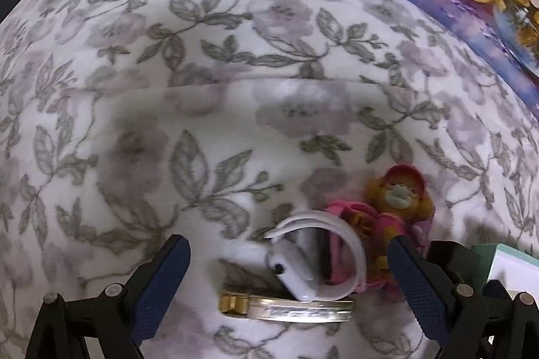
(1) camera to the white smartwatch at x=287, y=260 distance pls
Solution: 130 mm.
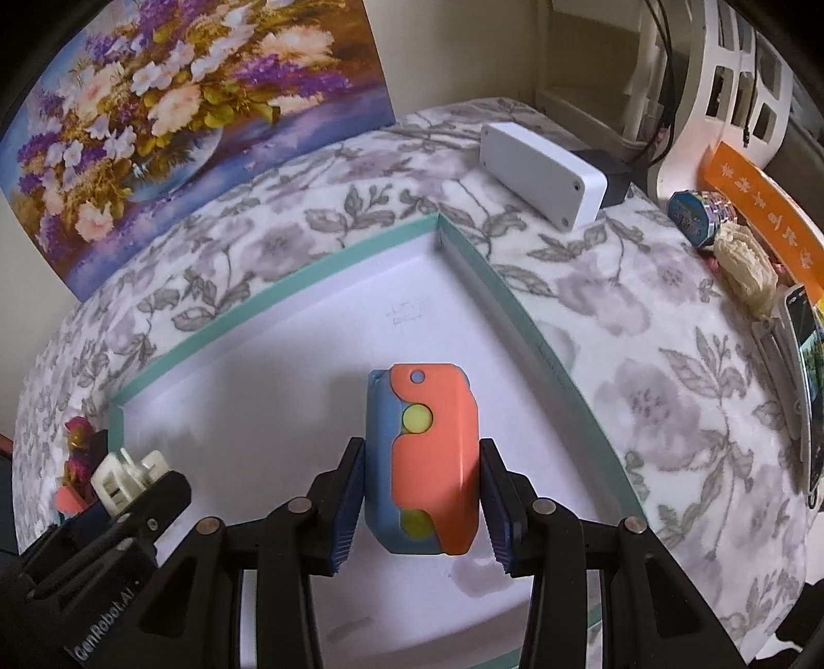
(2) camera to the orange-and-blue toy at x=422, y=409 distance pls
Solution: 107 mm.
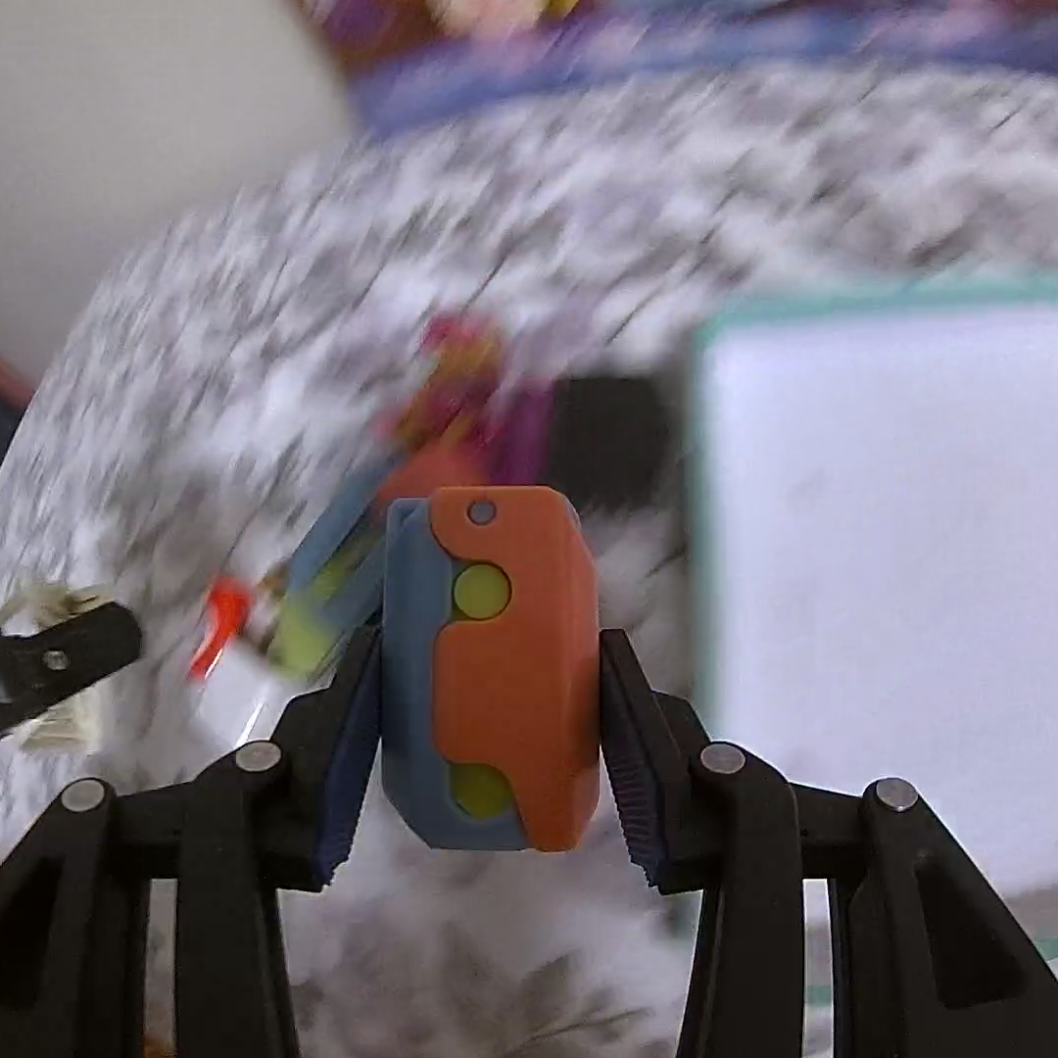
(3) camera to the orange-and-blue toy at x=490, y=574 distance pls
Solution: 108 mm.
